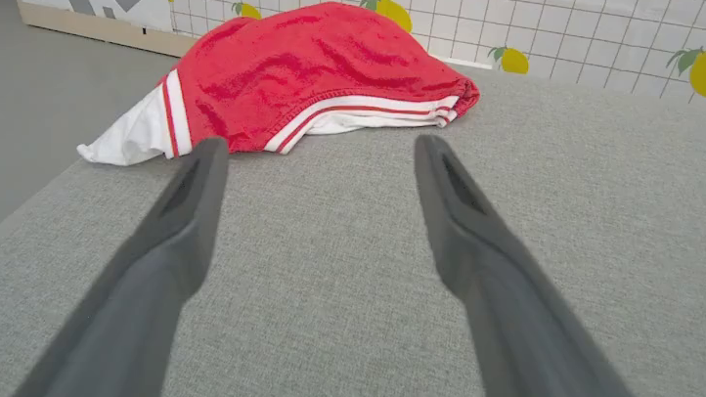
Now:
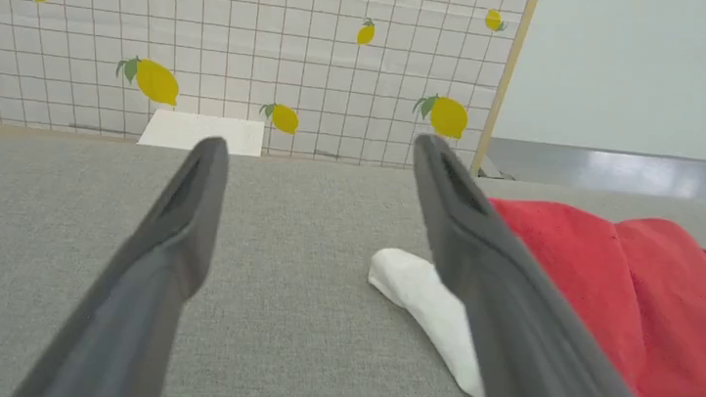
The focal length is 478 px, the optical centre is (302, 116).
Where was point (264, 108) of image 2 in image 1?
[493, 50]
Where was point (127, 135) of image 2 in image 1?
hidden
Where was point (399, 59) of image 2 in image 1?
[658, 4]
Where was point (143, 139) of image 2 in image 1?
hidden
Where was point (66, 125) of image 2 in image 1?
hidden
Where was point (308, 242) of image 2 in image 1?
[557, 130]
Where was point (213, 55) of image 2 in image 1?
out of view
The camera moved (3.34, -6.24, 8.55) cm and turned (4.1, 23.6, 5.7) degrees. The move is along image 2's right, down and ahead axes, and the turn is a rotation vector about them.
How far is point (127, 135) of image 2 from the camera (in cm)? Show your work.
Match in image 1: hidden, so can't triangulate
Depth by eye ≈ 98.9 cm
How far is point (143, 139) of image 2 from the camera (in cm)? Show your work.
Match in image 1: hidden, so can't triangulate
Depth by eye ≈ 86.9 cm
